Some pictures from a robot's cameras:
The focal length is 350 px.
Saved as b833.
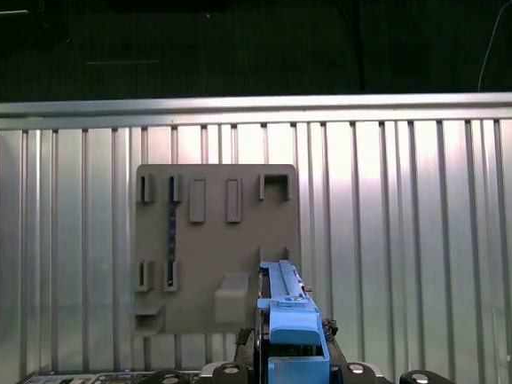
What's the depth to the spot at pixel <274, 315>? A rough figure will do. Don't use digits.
fourteen centimetres
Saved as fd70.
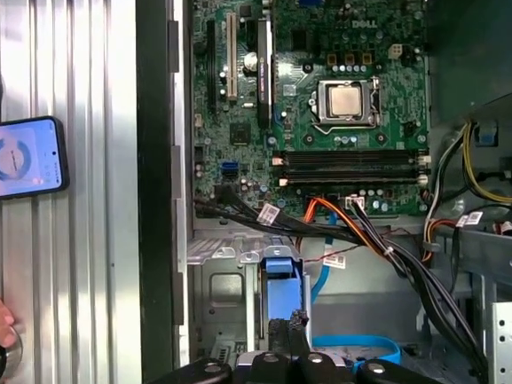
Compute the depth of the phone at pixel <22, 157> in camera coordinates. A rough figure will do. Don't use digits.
thirty-seven centimetres
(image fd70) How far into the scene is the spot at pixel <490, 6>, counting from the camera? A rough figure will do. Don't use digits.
twenty-seven centimetres
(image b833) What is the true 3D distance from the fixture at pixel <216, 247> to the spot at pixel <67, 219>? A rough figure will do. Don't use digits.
twenty centimetres
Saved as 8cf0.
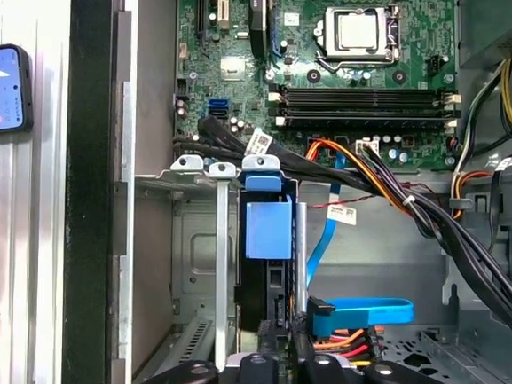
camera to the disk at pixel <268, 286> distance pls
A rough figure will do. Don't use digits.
seventeen centimetres
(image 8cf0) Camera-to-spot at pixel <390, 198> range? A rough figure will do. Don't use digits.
twenty-five centimetres
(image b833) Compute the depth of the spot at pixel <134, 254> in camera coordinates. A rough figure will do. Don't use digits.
forty-six centimetres
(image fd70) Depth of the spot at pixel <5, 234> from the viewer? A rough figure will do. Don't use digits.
thirty-eight centimetres
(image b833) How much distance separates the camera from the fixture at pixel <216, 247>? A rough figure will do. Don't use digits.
forty-five centimetres
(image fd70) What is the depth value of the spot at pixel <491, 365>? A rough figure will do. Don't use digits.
twenty-two centimetres
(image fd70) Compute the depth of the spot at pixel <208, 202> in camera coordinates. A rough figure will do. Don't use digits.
thirty-three centimetres
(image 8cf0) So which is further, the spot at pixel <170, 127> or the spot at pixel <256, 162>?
the spot at pixel <170, 127>
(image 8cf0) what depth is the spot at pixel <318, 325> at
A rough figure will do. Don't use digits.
sixteen centimetres
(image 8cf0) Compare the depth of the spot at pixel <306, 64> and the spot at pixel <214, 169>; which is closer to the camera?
the spot at pixel <214, 169>
